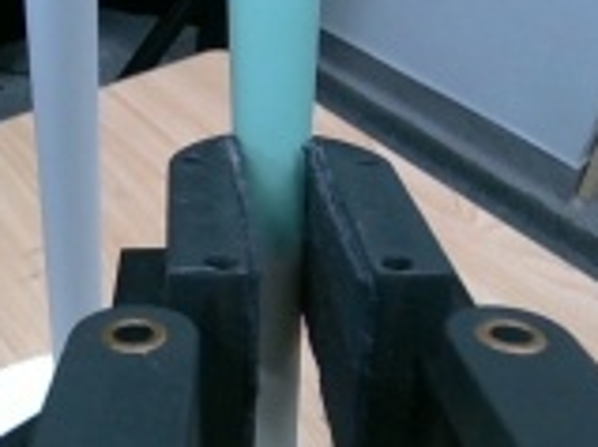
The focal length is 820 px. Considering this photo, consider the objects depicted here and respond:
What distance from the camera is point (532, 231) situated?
159.4 cm

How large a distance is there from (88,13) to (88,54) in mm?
12

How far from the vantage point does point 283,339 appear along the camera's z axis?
11.6 centimetres

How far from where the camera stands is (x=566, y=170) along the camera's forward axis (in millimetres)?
1663

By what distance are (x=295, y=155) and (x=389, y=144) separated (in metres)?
1.695

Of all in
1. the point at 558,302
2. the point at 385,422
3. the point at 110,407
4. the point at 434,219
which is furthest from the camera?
the point at 434,219

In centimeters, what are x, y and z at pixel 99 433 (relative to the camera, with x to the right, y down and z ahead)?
(-1.4, 1.5, 5.8)

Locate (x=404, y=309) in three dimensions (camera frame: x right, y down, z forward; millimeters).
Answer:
(9, 8, 78)

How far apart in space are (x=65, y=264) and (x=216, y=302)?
0.189 metres

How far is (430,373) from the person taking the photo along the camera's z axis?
0.077m

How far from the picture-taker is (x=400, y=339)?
7.9cm

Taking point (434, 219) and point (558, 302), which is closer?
point (558, 302)

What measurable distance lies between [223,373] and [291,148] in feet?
0.100

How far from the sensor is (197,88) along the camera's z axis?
2.297 feet

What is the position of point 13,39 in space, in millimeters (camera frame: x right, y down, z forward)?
(-646, -415, 1761)

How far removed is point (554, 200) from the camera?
1.679 meters

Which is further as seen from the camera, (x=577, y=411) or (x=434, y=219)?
(x=434, y=219)

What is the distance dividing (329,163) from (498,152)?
1702mm

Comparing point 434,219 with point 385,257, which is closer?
point 385,257

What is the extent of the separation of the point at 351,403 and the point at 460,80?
1723 millimetres

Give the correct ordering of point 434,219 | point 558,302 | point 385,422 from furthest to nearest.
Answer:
point 434,219, point 558,302, point 385,422

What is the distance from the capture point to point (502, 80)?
5.488 feet

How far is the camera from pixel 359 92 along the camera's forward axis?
1.914 m
